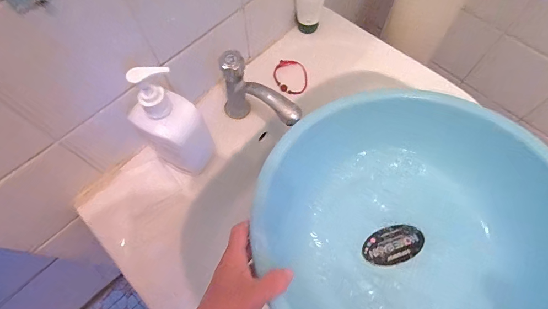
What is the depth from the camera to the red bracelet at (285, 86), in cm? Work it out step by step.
Edge pixels: (272, 76), (307, 76)
Physical span across the view ≈ 6.1 cm
Apparent span = 307 - 272 = 35 px
Focal length ≈ 310 px
Distance = focal length × physical span / apparent span = 310 × 6.1 / 35 = 54.0 cm
